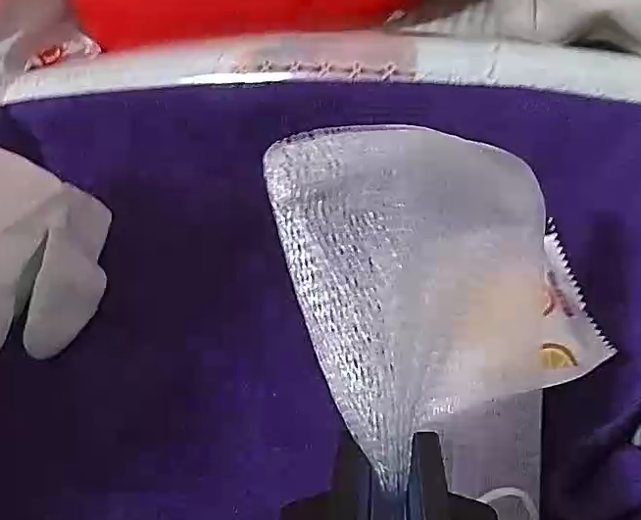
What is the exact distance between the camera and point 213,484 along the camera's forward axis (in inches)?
7.05

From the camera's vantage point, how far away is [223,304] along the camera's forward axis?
0.726ft

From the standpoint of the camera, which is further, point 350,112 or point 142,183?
point 142,183

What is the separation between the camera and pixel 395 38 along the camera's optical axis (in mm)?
245

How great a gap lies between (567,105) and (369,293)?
0.128 m

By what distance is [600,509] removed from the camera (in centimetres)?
12.7

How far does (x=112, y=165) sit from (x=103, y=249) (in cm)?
4.8

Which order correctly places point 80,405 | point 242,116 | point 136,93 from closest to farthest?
point 80,405 → point 242,116 → point 136,93

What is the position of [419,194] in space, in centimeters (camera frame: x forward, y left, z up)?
(11.8, -2.0, 1.3)

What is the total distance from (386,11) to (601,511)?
0.264 metres

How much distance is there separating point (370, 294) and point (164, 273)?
146mm

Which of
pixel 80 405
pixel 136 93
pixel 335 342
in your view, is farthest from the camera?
pixel 136 93

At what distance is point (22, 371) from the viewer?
228mm

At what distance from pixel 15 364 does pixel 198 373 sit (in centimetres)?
9.1

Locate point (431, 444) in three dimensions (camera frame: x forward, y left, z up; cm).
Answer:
(10.6, -2.0, -3.4)

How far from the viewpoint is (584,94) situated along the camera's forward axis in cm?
19.6

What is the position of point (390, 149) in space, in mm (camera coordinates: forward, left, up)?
(119, -14, 22)

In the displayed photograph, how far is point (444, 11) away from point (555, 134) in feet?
0.496

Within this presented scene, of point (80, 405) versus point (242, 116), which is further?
point (242, 116)

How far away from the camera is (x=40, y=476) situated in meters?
0.195

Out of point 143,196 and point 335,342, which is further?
point 143,196

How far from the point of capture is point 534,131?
0.198 metres

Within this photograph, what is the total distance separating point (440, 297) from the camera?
115mm
